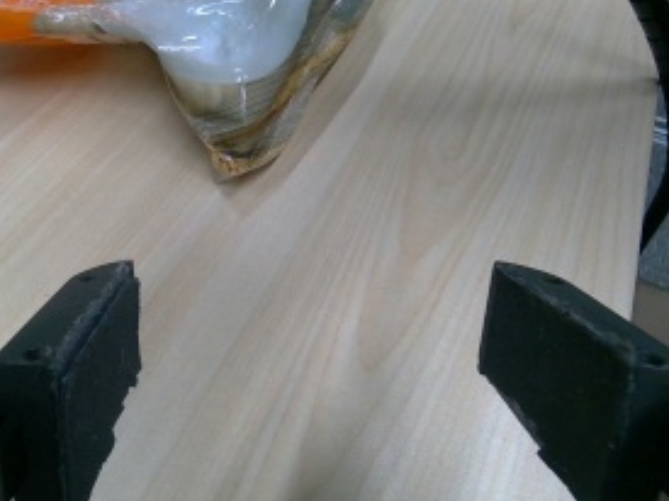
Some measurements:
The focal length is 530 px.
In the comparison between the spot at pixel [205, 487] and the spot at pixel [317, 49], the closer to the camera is the spot at pixel [205, 487].
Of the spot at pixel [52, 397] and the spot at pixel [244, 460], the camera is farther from the spot at pixel [244, 460].
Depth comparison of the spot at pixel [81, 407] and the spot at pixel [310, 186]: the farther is the spot at pixel [310, 186].
